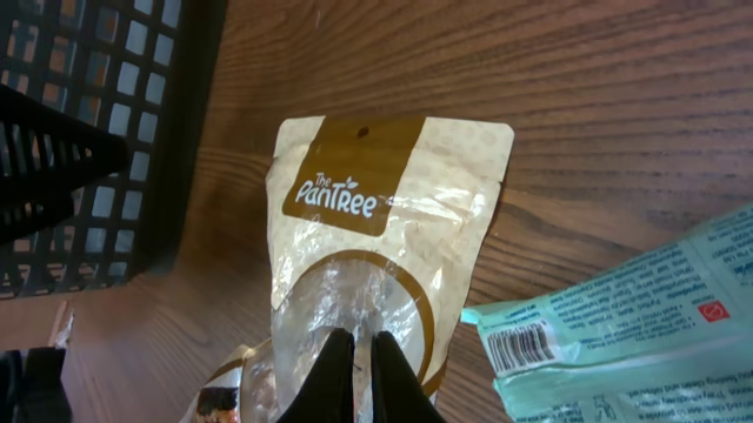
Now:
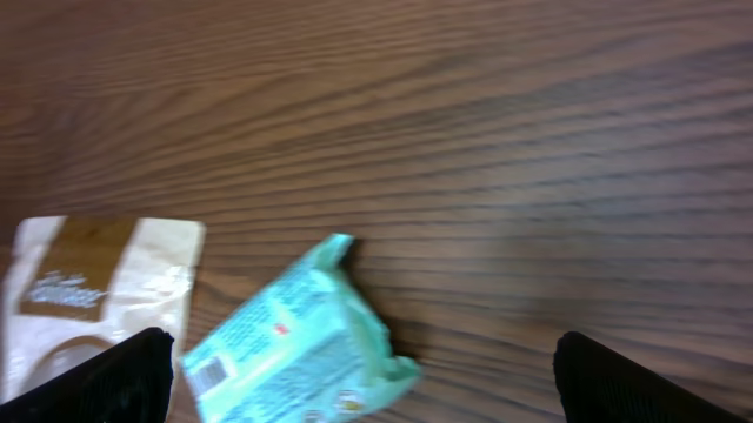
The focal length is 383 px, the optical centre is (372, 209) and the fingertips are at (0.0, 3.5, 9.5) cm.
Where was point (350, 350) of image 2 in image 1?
out of view
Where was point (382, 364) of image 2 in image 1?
out of view
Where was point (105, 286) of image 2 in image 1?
[385, 194]
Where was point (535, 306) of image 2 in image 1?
out of view
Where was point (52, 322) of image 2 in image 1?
[322, 228]
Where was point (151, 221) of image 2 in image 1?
[440, 121]
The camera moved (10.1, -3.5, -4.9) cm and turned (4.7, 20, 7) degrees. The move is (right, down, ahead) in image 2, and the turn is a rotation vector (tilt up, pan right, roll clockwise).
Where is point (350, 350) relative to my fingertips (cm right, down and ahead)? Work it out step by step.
In image 1: out of view, so can't triangulate
Depth by eye ≈ 15.3 cm
Right of the camera = (x - centre x) * depth / focal length = (350 - 372) * 15.3 / 383 = -0.9 cm
Down from the camera = (y - centre y) * depth / focal length = (350 - 209) * 15.3 / 383 = 5.6 cm
From the fingertips = (right, down, depth) - fingertips = (-0.9, 5.6, 15.3) - (0.0, 3.5, 9.5) = (-0.9, 2.1, 5.8) cm
Between the fingers? no
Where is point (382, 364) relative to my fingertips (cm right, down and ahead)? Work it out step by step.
In image 1: out of view, so can't triangulate
Depth by eye ≈ 15.1 cm
Right of the camera = (x - centre x) * depth / focal length = (382 - 372) * 15.1 / 383 = 0.4 cm
Down from the camera = (y - centre y) * depth / focal length = (364 - 209) * 15.1 / 383 = 6.1 cm
From the fingertips = (right, down, depth) - fingertips = (0.4, 6.1, 15.1) - (0.0, 3.5, 9.5) = (0.4, 2.6, 5.6) cm
Between the fingers? no
